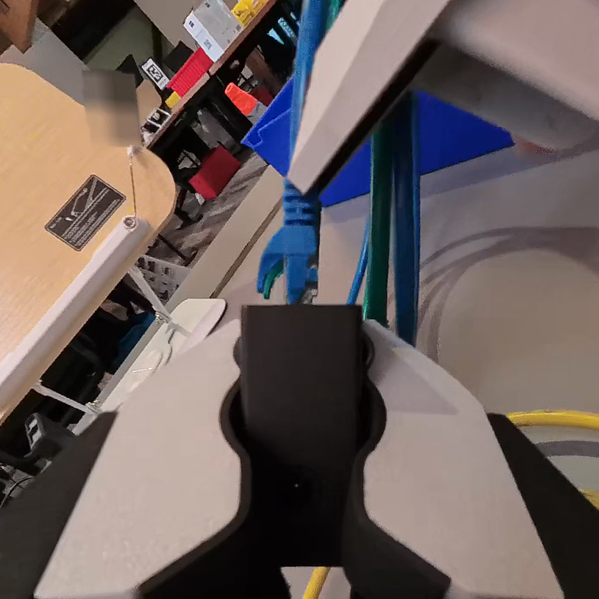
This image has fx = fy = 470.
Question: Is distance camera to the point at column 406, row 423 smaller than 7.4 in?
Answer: yes

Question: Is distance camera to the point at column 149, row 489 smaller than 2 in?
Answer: no

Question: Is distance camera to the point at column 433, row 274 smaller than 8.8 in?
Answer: no

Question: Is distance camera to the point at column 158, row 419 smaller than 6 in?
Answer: yes

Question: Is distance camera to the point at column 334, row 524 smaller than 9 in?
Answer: yes

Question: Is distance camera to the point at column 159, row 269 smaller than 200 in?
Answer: yes

